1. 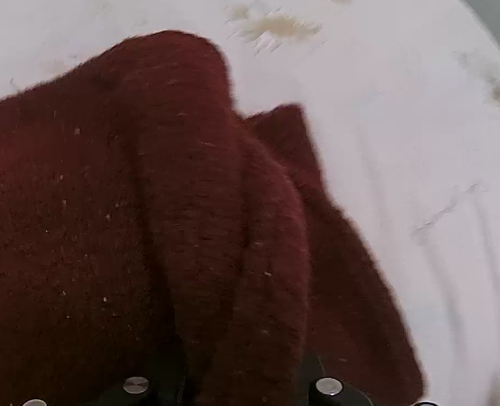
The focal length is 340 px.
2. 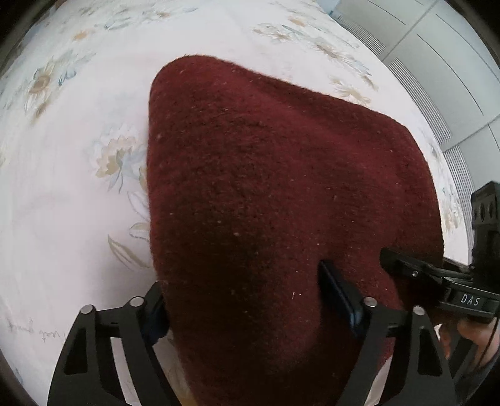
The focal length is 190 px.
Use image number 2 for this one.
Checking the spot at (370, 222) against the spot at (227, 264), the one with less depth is the spot at (227, 264).
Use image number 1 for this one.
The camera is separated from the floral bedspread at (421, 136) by 269mm.
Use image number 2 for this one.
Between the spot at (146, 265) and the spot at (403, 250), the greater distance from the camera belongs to the spot at (403, 250).
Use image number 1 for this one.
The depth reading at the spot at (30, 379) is 85mm.
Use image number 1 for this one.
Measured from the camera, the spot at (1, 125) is 119mm away.
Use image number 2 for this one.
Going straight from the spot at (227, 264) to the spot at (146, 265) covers 56mm.
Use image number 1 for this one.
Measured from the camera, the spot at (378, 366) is 148mm away.
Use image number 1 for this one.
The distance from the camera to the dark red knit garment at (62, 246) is 101mm.
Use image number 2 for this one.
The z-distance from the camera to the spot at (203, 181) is 82mm.
